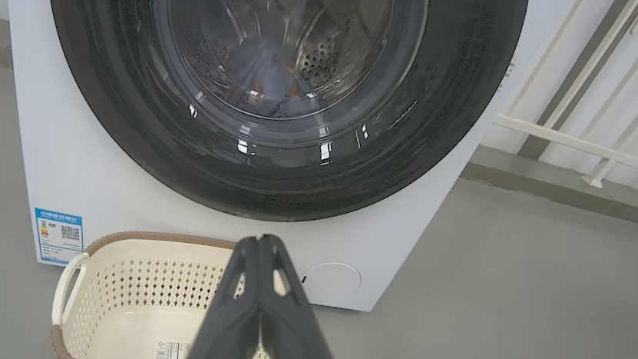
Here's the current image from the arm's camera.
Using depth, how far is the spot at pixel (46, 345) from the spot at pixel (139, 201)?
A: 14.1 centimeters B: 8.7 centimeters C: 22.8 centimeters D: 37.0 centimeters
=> C: 22.8 centimeters
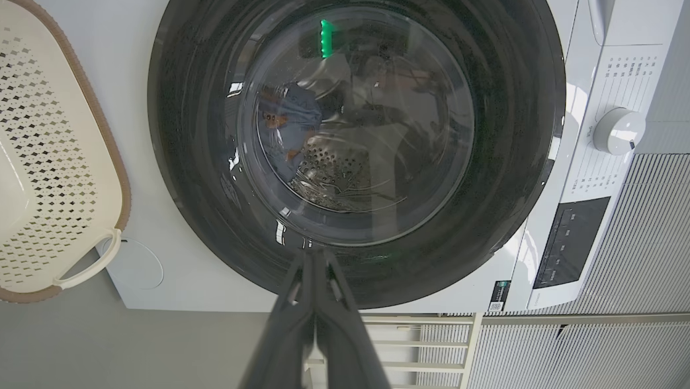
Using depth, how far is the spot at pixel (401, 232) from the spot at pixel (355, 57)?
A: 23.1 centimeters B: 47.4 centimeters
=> A: 23.1 centimeters
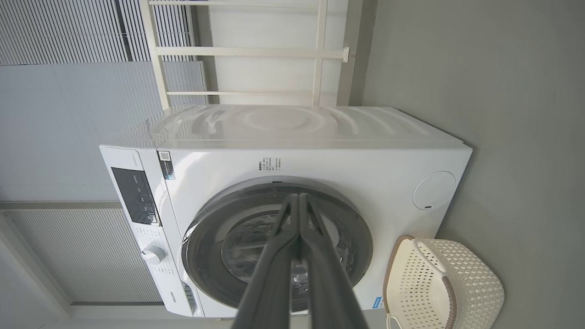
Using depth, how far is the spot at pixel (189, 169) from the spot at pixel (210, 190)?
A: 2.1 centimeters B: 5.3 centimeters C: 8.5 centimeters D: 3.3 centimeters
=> B: 5.3 centimeters
